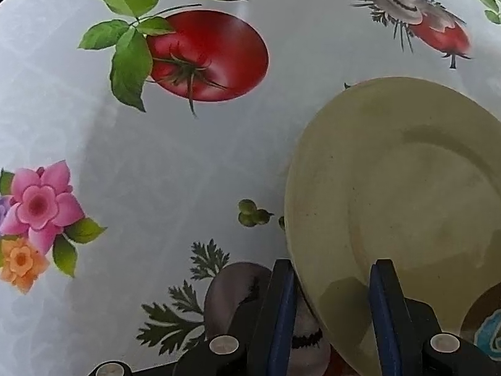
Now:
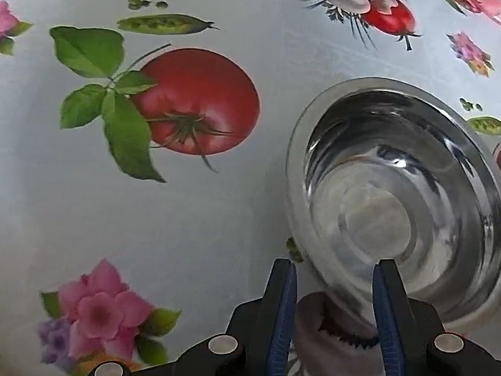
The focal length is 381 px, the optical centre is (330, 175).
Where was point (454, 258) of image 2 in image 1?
out of view
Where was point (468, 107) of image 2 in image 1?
out of view
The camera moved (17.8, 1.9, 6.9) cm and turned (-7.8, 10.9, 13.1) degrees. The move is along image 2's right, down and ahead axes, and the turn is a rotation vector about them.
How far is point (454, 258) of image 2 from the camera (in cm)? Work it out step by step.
Same point in image 1: out of view, so can't triangulate
Depth: about 19.0 cm
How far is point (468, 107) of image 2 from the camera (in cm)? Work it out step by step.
Same point in image 1: out of view, so can't triangulate
Depth: about 28.5 cm
